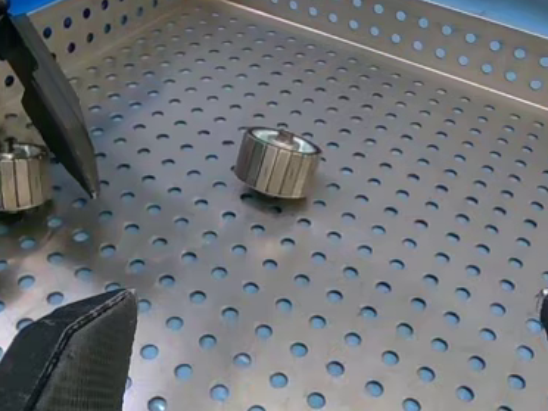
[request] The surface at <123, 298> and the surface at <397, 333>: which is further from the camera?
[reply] The surface at <397, 333> sits farther back.
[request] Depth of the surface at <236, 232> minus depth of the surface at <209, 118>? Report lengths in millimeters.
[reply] Estimated -63mm.
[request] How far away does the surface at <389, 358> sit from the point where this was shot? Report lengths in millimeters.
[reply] About 217mm.
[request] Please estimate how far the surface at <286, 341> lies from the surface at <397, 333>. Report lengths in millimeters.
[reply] I'd say 44mm.
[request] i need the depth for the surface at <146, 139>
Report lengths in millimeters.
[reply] Close to 302mm.
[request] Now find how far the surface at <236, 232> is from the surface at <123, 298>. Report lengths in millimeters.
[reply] approx 161mm
